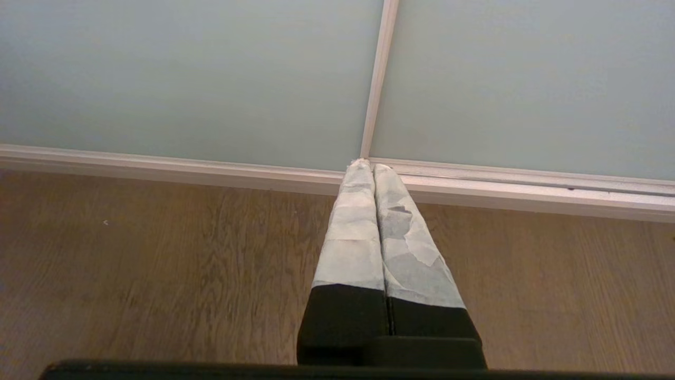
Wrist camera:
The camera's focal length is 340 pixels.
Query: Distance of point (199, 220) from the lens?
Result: The z-distance from the camera to point (199, 220) is 71.2 centimetres.
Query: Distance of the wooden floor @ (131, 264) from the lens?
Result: The z-distance from the camera to the wooden floor @ (131, 264) is 67.2 centimetres.
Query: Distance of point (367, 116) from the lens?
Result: The z-distance from the camera to point (367, 116) is 58.3 centimetres.
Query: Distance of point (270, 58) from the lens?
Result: The z-distance from the camera to point (270, 58) is 47.1 centimetres.
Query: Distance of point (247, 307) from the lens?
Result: The z-distance from the camera to point (247, 307) is 64.2 centimetres.
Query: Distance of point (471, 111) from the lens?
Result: The z-distance from the camera to point (471, 111) is 55.0 centimetres.
